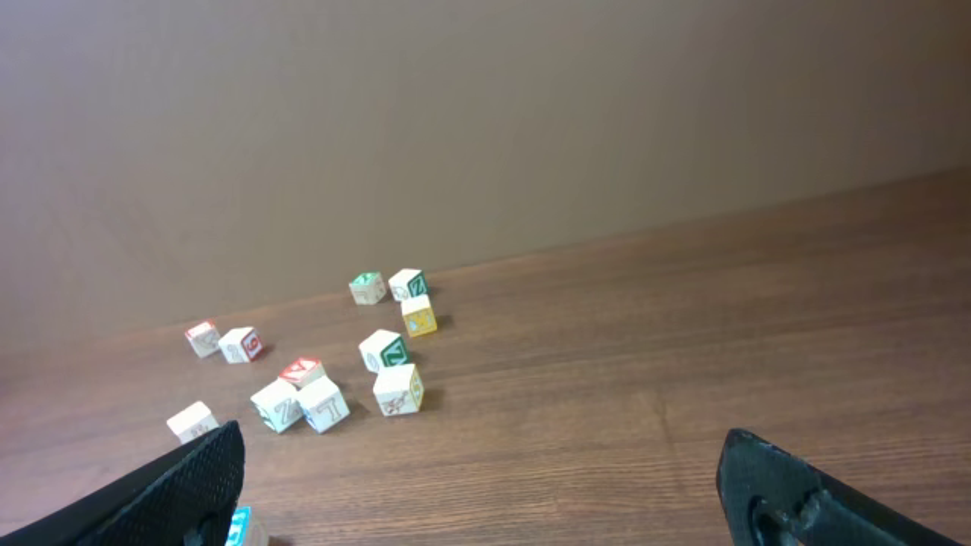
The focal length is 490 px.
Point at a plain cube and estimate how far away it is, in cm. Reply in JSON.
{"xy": [399, 389], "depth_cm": 38.8}
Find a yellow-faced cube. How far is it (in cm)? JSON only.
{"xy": [416, 305], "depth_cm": 51.5}
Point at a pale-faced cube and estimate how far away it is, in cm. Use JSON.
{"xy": [383, 348], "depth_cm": 44.5}
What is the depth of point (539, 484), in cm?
30.5
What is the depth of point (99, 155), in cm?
59.8
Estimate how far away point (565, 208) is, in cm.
60.3
